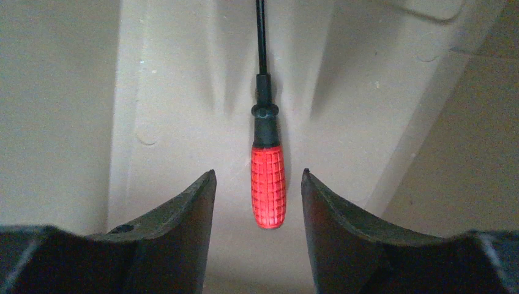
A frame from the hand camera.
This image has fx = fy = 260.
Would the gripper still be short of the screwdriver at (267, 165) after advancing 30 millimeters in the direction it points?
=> No.
